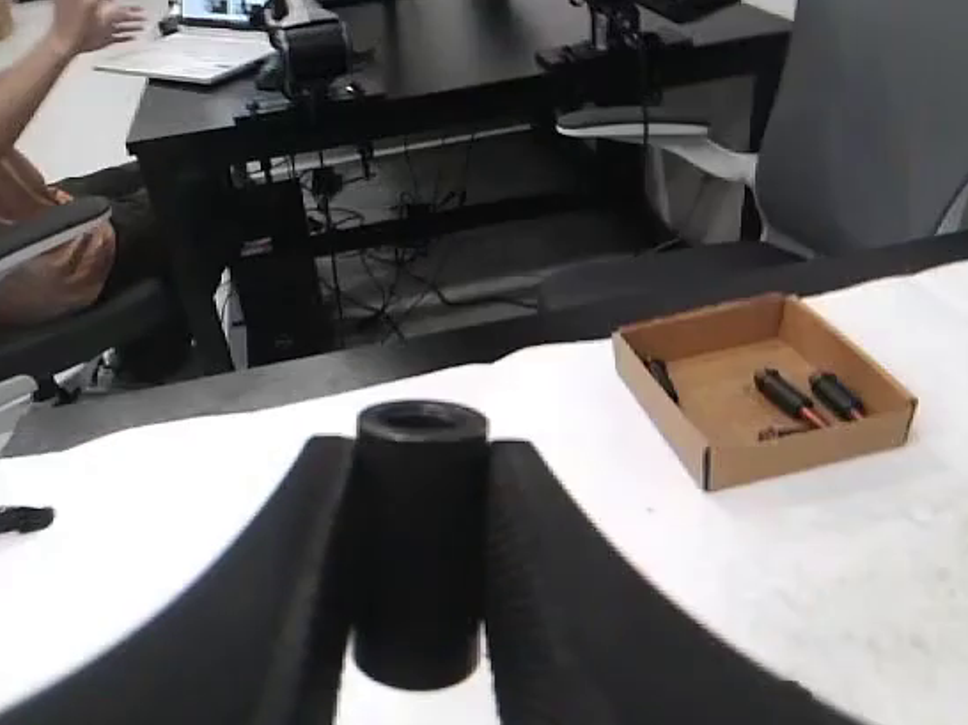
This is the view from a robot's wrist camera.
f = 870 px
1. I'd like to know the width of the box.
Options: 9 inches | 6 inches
6 inches
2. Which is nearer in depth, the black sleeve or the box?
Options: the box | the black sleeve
the black sleeve
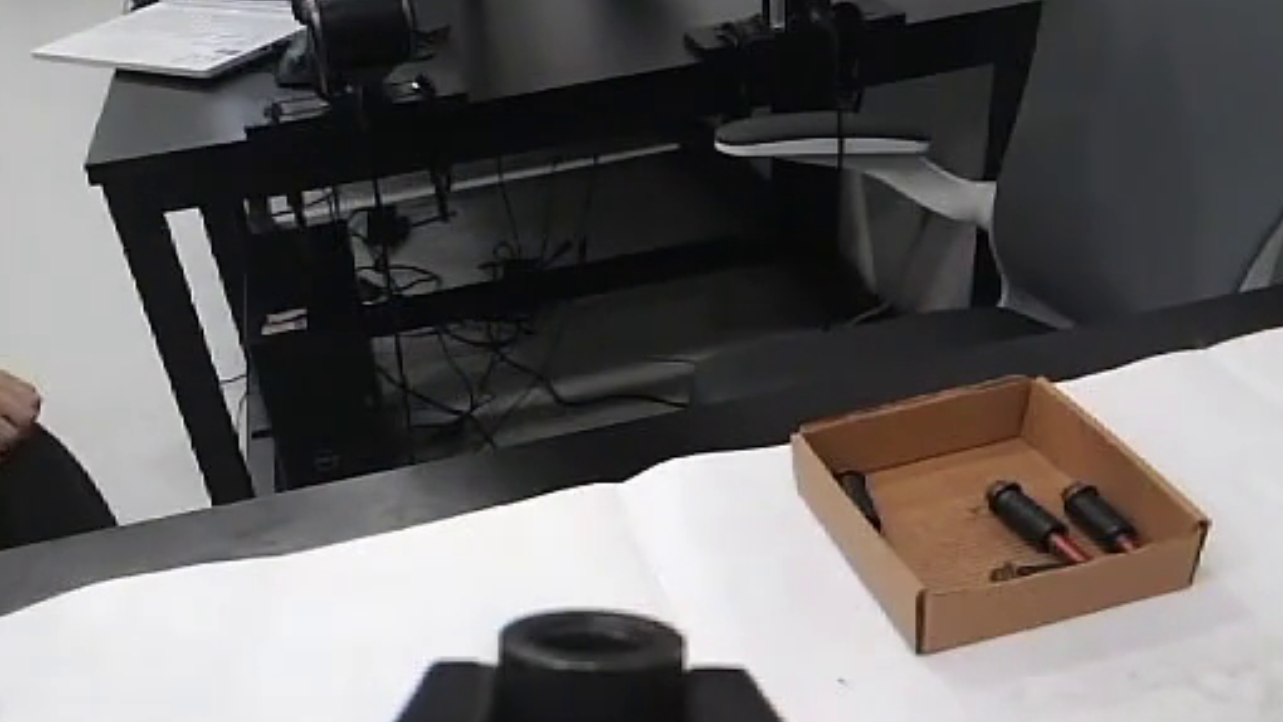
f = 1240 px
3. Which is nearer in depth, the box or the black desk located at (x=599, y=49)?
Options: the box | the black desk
the box
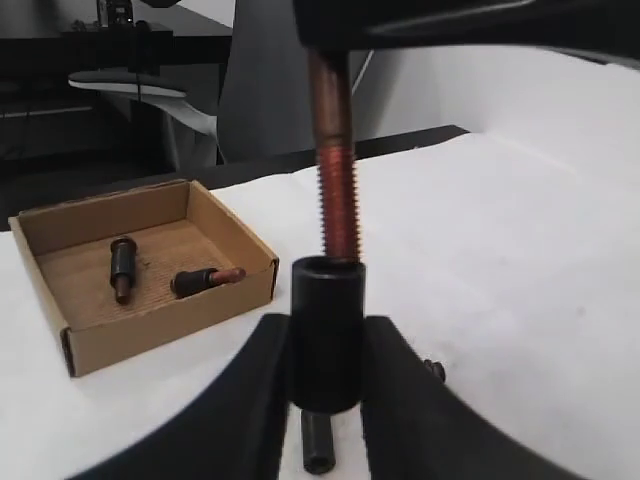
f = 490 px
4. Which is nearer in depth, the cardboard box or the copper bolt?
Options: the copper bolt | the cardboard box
the copper bolt
